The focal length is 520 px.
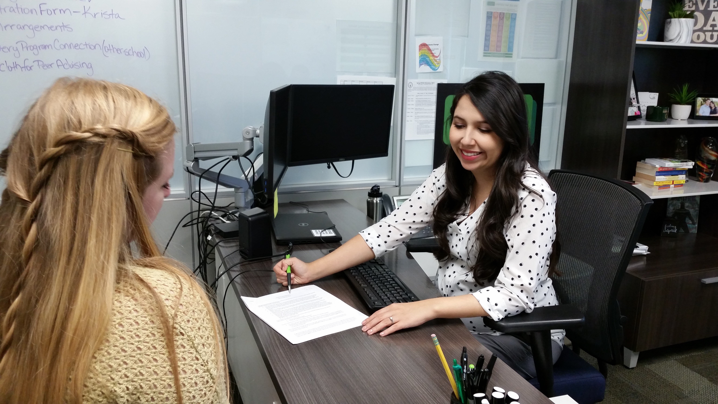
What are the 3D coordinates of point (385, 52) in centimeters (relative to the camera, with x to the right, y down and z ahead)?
(13, -75, 260)

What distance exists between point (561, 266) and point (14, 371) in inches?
59.2

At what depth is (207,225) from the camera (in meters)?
2.07

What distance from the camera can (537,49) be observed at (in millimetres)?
2891

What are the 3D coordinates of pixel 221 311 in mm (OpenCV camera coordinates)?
(-532, 424, 2018)

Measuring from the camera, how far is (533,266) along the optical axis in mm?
1354

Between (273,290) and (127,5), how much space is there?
1.44m

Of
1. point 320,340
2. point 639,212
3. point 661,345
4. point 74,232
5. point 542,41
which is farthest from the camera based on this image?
point 542,41

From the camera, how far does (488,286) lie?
59.3 inches

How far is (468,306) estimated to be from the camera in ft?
4.22

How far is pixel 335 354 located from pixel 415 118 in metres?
1.83

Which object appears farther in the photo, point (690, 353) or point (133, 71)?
point (690, 353)

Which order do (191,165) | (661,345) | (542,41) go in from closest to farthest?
(191,165)
(661,345)
(542,41)

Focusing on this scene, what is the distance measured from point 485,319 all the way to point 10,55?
79.0 inches

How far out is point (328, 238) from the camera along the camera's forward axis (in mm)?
1874

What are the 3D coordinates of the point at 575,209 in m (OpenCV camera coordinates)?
(0.69, 0.02, 1.65)

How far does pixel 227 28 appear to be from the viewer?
7.49 feet

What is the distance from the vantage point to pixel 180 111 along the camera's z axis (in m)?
2.29

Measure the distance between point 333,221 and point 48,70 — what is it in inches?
50.8

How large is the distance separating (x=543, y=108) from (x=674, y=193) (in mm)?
810

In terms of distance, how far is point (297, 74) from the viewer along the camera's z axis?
245cm

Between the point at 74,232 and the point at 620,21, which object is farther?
the point at 620,21
